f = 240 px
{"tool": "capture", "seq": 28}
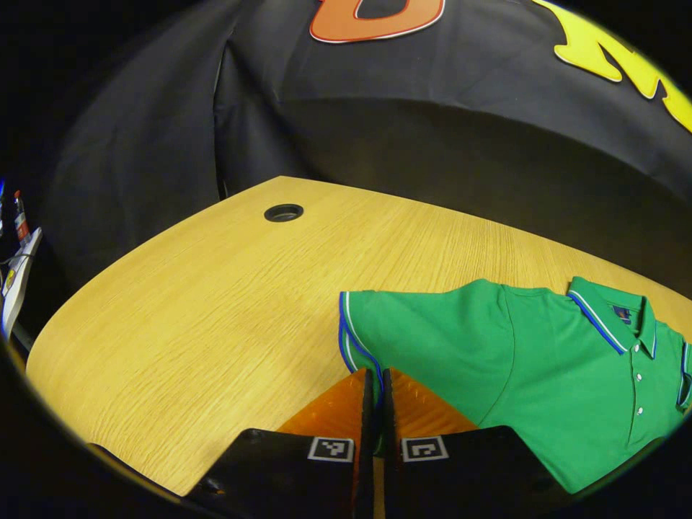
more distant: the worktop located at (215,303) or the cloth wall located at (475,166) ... the cloth wall
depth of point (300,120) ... 13.7 in
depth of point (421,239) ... 9.2 in
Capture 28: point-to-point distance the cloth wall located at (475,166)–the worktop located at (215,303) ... 13.8 in
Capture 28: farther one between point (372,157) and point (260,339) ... point (372,157)
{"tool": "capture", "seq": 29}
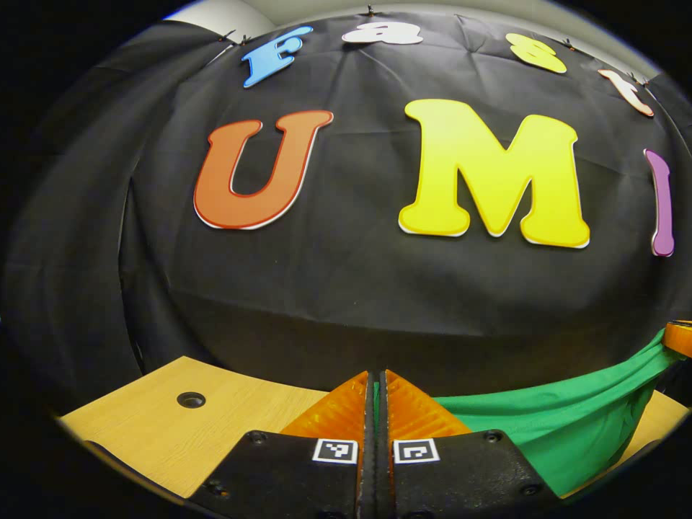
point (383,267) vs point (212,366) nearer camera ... point (383,267)
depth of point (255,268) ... 15.4 in
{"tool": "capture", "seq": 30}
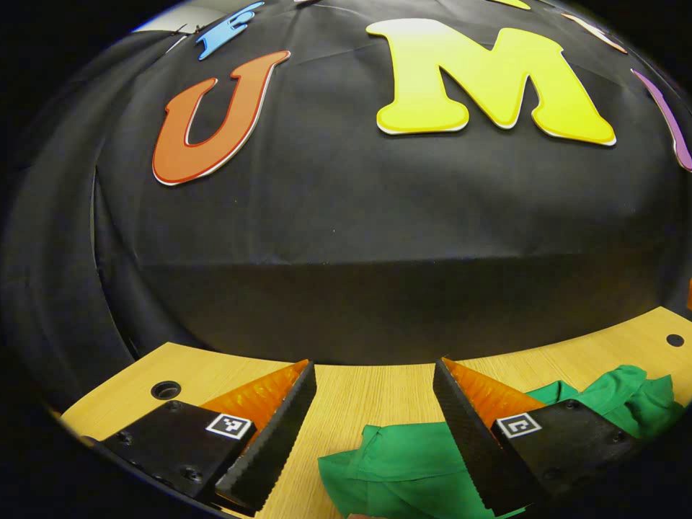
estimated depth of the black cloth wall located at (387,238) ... 9.7 in
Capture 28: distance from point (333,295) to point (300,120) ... 14.6 in
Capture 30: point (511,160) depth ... 7.9 in
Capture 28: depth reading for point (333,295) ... 6.9 in
